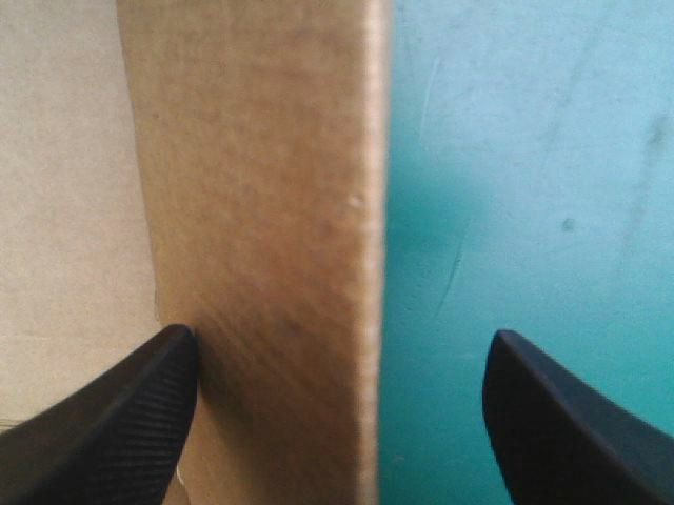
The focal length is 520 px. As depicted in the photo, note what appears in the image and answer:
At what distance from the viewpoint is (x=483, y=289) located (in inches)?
6.86

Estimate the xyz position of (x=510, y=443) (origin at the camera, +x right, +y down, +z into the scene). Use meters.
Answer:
(0.035, 0.044, 0.107)

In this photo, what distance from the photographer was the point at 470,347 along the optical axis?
0.18 meters

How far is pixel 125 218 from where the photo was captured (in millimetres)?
173

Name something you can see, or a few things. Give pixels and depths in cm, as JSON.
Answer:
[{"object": "upright box wall", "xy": [262, 210], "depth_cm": 8.8}]

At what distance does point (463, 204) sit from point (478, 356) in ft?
0.18

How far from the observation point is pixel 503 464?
110 mm

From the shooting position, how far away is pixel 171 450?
107mm

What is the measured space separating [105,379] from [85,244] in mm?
97

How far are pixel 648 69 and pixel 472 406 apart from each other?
0.12 meters

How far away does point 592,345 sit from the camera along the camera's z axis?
17.7cm

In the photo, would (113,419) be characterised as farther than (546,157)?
No

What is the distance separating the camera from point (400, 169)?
6.49 inches

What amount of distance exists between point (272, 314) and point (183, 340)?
0.03m

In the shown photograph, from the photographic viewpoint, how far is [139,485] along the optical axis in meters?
0.09

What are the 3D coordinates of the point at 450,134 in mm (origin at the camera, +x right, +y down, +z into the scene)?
(35, -29, 161)

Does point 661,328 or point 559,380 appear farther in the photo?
point 661,328

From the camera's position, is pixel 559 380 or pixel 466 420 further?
pixel 466 420
